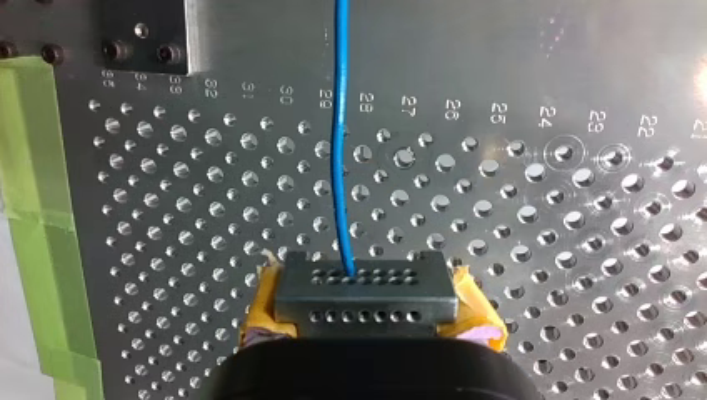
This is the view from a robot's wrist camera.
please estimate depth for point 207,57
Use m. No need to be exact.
~0.25 m.

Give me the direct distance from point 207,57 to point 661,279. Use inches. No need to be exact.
~9 in.

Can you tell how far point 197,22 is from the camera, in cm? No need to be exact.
~24 cm.

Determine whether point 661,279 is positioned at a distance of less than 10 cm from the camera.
No.

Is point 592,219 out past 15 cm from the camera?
Yes.

